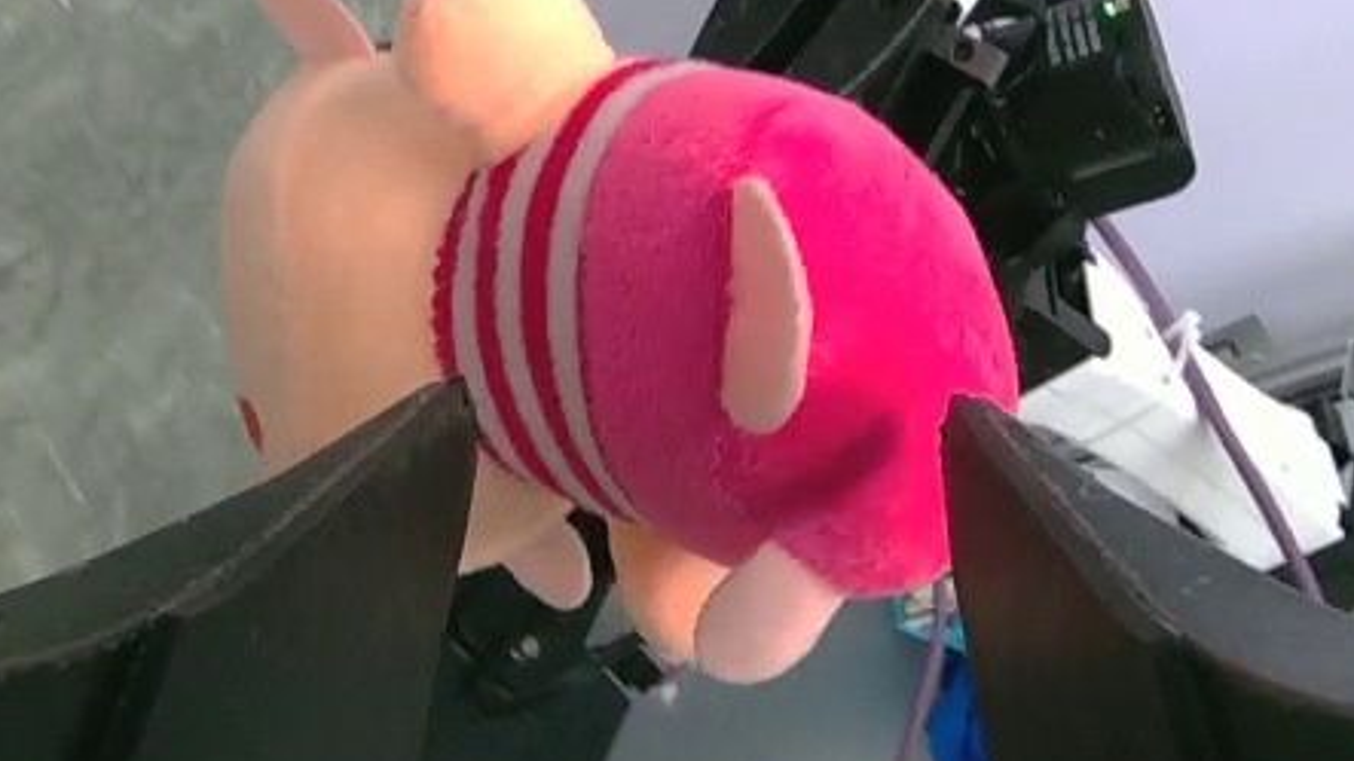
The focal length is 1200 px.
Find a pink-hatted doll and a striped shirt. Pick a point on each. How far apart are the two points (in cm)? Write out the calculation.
Pink-hatted doll: pixel (713, 310), depth ≈ 16.3 cm
Striped shirt: pixel (508, 252), depth ≈ 17.9 cm
Gap in the image plane ≈ 3.2 cm
Depth gap = 17.9 - 16.3 = 1.6 cm
Total distance = √(gap in the image plane² + depth gap²) = √(3.2² + 1.6²) = 3.6 cm
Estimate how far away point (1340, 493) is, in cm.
53.0
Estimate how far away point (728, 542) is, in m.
0.178
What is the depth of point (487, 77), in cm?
17.5
